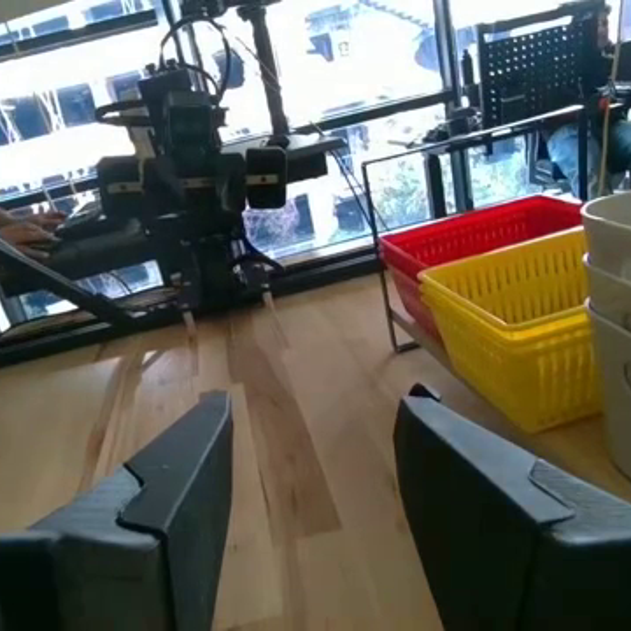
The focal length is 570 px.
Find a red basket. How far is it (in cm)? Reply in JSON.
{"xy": [442, 242], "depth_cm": 50.0}
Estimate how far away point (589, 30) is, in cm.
233.5
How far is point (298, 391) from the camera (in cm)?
51.0
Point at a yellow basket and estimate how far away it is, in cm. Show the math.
Location: (505, 297)
Edges: (499, 251), (548, 429)
Size in pixels = √((548 - 499)² + (429 - 251)²) = 185 px
Real size ≈ 11.9 cm
Depth = focal length × real size / size in pixels = 570 × 11.9 / 185 = 36.7 cm
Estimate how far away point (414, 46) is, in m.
3.529
